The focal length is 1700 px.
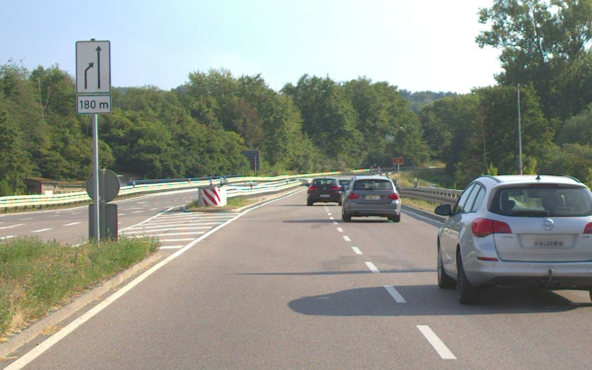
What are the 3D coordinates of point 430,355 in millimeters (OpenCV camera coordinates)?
(1123, 1419, 14163)

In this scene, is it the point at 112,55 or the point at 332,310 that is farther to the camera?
the point at 112,55

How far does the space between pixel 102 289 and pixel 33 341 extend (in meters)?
5.44

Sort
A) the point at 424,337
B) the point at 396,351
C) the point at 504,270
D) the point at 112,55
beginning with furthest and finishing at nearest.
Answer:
the point at 112,55 → the point at 504,270 → the point at 424,337 → the point at 396,351

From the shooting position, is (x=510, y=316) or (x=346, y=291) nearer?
(x=510, y=316)

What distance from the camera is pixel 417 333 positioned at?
15.9 meters

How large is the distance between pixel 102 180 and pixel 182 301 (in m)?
9.98

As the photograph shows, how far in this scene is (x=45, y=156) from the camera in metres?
28.7

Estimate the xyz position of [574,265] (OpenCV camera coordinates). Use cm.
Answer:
(294, 84, 1780)

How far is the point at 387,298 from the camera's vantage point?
20.2 meters

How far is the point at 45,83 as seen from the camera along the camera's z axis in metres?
28.9

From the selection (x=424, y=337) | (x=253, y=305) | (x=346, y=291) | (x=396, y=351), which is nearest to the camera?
(x=396, y=351)

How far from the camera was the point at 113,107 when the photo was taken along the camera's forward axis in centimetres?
2893

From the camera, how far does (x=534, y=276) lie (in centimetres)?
1776

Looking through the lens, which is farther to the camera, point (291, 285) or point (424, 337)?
point (291, 285)

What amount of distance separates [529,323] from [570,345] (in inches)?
86.6

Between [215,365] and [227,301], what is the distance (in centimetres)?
670

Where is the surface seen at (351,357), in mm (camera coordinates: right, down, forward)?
(459, 1414, 14022)

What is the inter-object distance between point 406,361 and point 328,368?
90 cm

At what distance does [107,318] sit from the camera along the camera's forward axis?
17.7 metres

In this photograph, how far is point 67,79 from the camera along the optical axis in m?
29.0

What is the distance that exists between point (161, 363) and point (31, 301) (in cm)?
420

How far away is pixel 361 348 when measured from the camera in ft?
48.5
